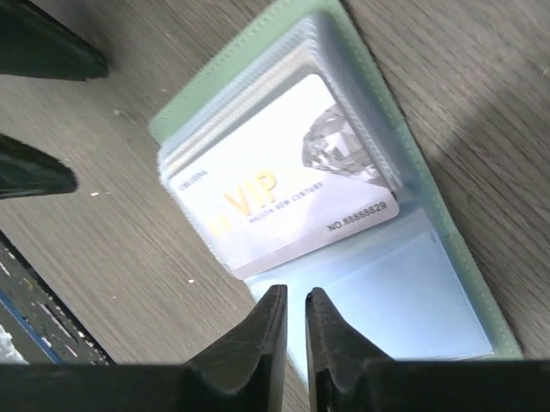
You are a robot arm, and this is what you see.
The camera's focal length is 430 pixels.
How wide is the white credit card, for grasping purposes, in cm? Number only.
5.3
